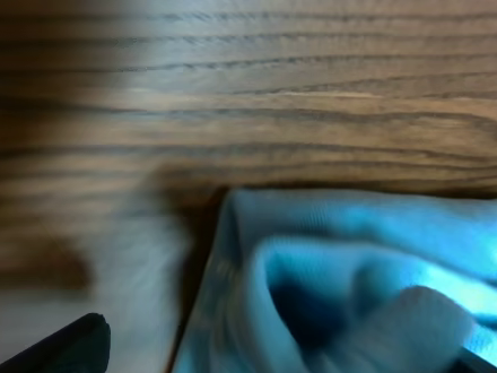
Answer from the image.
Query: In the wrist-mounted camera's picture, how far above or below the tool's aim does the blue fabric at (337, 248) appear?
Result: 1.1 centimetres up
Query: Sideways move to line up with the blue fabric at (337, 248), please.
Result: 2.5 centimetres right
Query: How far forward of the tool tip is the blue fabric at (337, 248), along the tool axis?
Result: roughly 2.4 centimetres
